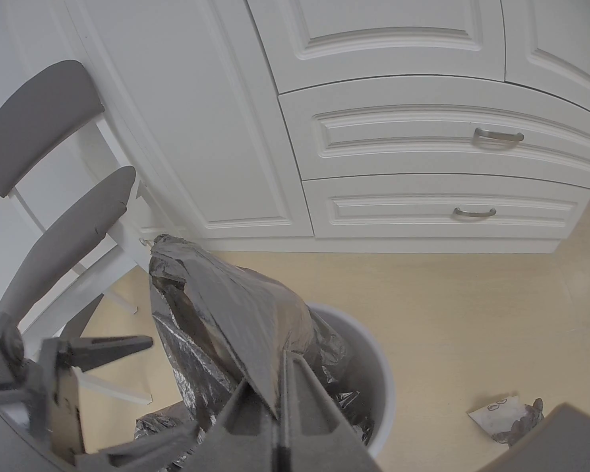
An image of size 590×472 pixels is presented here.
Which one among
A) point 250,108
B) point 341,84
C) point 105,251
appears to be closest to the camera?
point 105,251

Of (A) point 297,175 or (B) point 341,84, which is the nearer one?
(B) point 341,84

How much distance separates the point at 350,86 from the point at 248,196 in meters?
0.340

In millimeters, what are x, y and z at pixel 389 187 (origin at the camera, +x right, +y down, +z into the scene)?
(202, -104, 418)

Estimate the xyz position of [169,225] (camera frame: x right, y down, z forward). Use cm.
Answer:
(-40.8, -3.8, 59.6)

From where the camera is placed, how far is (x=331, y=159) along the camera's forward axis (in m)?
0.401

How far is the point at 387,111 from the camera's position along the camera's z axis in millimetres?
309

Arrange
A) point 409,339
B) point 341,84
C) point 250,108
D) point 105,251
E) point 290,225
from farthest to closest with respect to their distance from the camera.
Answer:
point 290,225 → point 409,339 → point 250,108 → point 341,84 → point 105,251

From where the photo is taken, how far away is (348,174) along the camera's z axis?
41.7 cm

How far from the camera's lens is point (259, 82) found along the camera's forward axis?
12.24 inches

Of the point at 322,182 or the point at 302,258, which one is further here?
the point at 302,258

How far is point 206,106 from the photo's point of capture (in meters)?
0.353

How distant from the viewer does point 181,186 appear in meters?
0.527

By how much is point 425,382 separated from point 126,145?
93.9 cm

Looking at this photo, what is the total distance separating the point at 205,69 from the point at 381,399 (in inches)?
22.16

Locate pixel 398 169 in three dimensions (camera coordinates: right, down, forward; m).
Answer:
(0.208, -0.133, 0.381)

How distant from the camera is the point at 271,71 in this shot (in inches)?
11.58

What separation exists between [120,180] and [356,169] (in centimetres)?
46.8

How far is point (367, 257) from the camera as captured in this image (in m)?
0.584

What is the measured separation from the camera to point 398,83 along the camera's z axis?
270 millimetres

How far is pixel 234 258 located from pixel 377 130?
588 mm

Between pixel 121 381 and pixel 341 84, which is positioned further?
pixel 121 381

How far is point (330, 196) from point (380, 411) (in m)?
0.407
